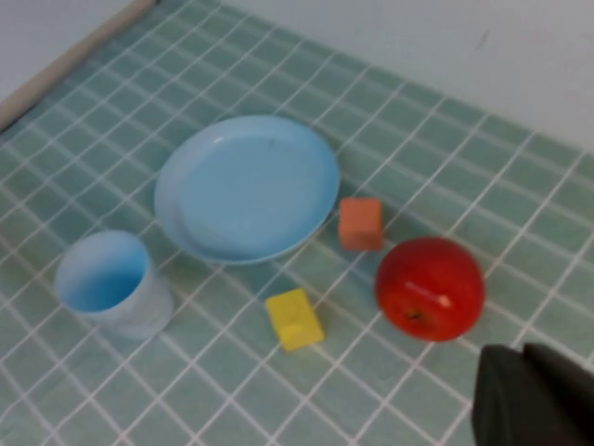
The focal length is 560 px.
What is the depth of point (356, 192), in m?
0.55
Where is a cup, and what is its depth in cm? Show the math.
Position in the image: (112, 284)
Edge pixels: (62, 256), (174, 304)
Apparent size = √((174 − 62)² + (304 − 256)²) = 122 px
Physical size ≈ 10.1 cm
Distance = focal length × physical size / apparent size = 560 × 10.1 / 122 = 46.4 cm
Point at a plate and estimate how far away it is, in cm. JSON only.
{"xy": [246, 185], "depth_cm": 56.7}
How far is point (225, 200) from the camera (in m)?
0.56
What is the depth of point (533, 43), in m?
0.48
